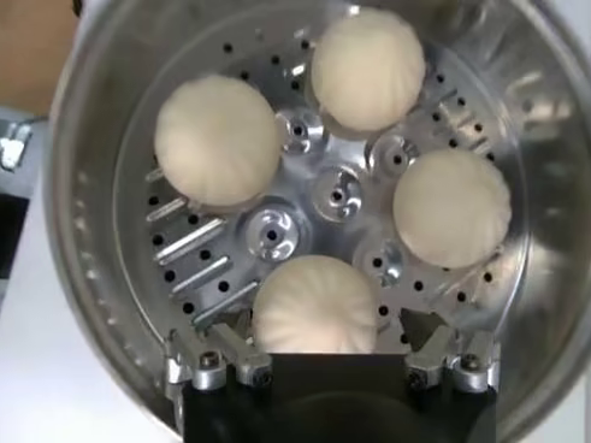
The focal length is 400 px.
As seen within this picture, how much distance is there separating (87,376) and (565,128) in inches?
16.57

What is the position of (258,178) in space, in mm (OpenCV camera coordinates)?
(-21, -25, 229)

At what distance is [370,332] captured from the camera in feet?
0.759

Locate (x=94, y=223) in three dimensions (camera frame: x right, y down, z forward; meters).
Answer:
(-0.106, 0.001, 0.211)

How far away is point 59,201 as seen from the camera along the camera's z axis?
0.601 ft

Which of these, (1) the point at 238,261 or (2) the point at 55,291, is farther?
(2) the point at 55,291

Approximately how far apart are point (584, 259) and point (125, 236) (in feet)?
0.853

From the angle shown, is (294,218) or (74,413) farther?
(74,413)

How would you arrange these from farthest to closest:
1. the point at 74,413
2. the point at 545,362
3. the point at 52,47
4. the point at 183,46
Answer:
1. the point at 52,47
2. the point at 74,413
3. the point at 183,46
4. the point at 545,362

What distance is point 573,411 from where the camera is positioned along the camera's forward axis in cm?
40.2

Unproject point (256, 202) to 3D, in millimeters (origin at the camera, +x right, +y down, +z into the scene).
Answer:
(-24, -12, 250)

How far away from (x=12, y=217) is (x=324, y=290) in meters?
0.836

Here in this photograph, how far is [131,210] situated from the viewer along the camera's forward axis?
244 mm

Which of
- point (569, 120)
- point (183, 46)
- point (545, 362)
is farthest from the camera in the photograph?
point (183, 46)

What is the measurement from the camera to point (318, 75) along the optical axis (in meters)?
0.247

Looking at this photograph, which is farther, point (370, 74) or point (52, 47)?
point (52, 47)

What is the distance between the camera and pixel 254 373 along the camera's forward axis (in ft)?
0.474

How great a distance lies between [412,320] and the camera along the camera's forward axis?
8.13 inches

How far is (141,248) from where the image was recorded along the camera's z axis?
24.2 centimetres

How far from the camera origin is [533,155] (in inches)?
9.71

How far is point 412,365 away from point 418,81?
0.176 metres

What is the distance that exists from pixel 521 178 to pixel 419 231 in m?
0.084

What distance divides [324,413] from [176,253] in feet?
0.490
